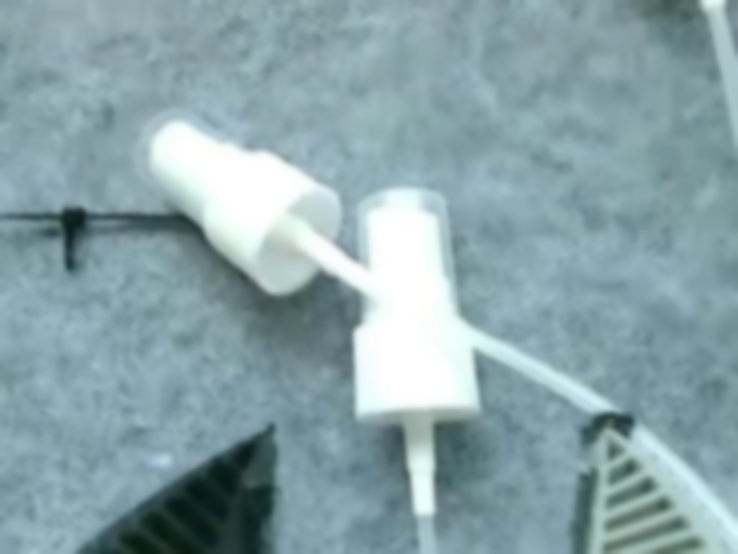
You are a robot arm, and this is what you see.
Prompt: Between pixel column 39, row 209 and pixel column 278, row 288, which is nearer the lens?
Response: pixel column 278, row 288

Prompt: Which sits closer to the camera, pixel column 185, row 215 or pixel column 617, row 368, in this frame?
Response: pixel column 617, row 368

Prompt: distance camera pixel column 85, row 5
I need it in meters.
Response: 0.217

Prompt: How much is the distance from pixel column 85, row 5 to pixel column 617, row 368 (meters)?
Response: 0.147

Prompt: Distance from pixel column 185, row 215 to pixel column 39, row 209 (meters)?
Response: 0.038

